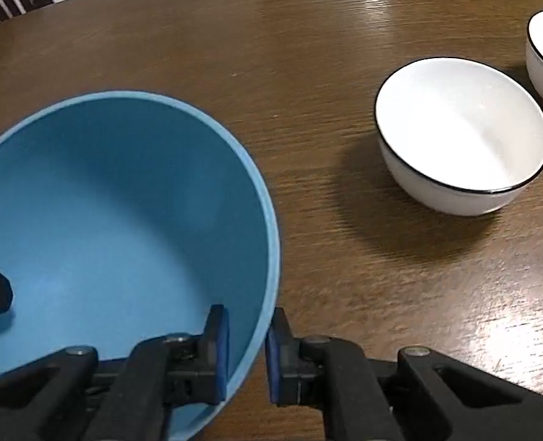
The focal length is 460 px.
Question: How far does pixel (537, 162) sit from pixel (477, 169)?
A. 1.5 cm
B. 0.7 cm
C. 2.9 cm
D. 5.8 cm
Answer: D.

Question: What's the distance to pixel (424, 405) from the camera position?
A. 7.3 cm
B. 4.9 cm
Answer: A.

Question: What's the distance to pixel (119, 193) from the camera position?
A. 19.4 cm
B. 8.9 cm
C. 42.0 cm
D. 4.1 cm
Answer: A.

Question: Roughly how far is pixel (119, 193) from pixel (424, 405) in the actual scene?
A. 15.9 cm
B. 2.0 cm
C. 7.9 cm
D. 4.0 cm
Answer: A.

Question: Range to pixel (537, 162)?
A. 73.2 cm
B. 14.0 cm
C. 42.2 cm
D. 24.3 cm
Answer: D.

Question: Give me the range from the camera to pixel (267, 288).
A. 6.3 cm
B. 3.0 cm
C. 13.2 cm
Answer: C.

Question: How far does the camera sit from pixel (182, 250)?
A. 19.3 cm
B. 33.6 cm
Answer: A.

